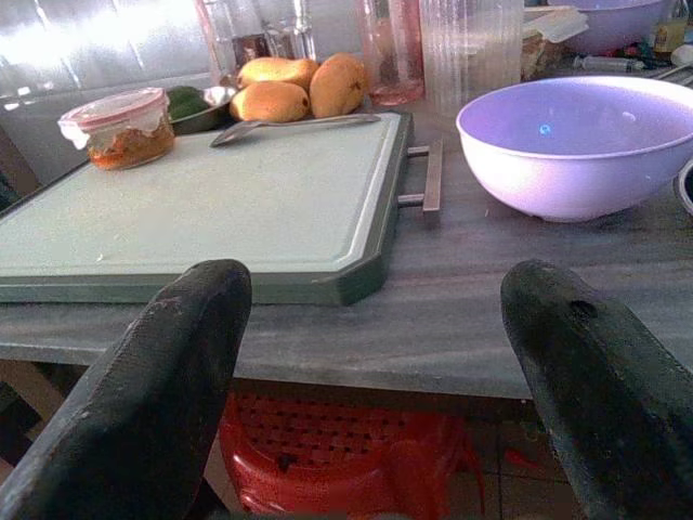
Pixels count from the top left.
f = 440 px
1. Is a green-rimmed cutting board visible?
yes
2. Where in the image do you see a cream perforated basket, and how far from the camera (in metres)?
not visible
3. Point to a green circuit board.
not in the image
